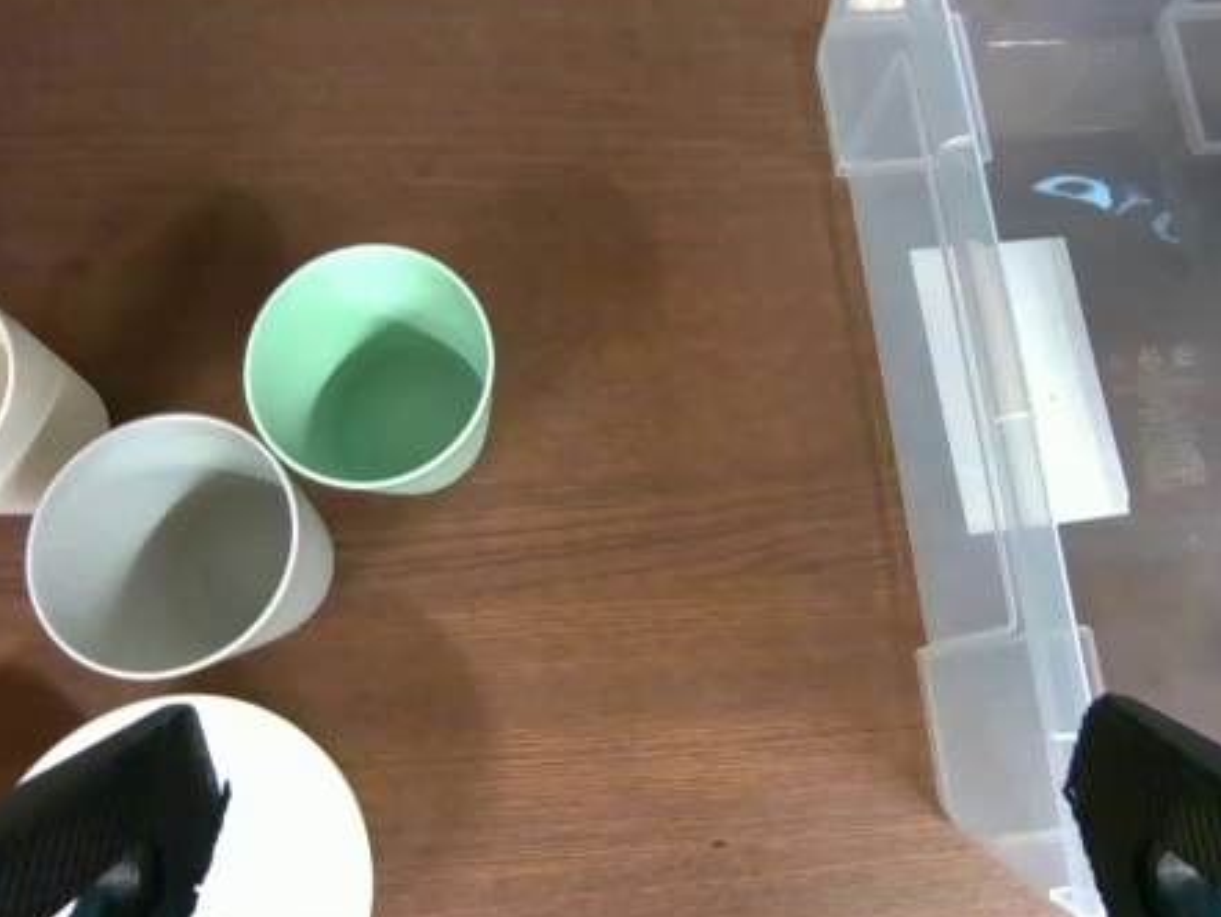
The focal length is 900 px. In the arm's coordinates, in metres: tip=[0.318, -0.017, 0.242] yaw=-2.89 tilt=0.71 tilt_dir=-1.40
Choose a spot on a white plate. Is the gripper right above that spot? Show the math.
White plate: pixel (294, 874)
Spot straight below the gripper: (605, 691)
Offset right in the image ≈ -0.105 m
Offset up in the image ≈ -0.061 m
Image right, in the arm's axes = (cos(yaw), sin(yaw)) = (cos(-2.89), sin(-2.89)) = (-0.969, -0.249)
Image up, in the arm's axes = (-sin(yaw), cos(yaw)) = (0.249, -0.969)
Move = offset right × image right + offset up × image up = -0.105 × (-0.969, -0.249) + (-0.061) × (0.249, -0.969) = (0.087, 0.085) m
New position = tip + move = (0.318, -0.017) + (0.087, 0.085) = (0.405, 0.068) m
Distance to move = √(0.087² + 0.085²) = 0.122 m
Lined up (within 0.02 m)? 0.122 ≥ 0.02, so no
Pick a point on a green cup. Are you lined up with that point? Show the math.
Green cup: pixel (371, 335)
Spot straight below the gripper: (605, 691)
Offset right in the image ≈ -0.091 m
Offset up in the image ≈ 0.129 m
Image right, in the arm's axes = (cos(yaw), sin(yaw)) = (cos(-2.89), sin(-2.89)) = (-0.969, -0.249)
Image up, in the arm's axes = (-sin(yaw), cos(yaw)) = (0.249, -0.969)
Move = offset right × image right + offset up × image up = -0.091 × (-0.969, -0.249) + 0.129 × (0.249, -0.969) = (0.120, -0.102) m
New position = tip + move = (0.318, -0.017) + (0.120, -0.102) = (0.438, -0.119) m
Distance to move = √(0.120² + (-0.102)²) = 0.157 m
Lined up (within 0.02 m)? 0.157 ≥ 0.02, so no
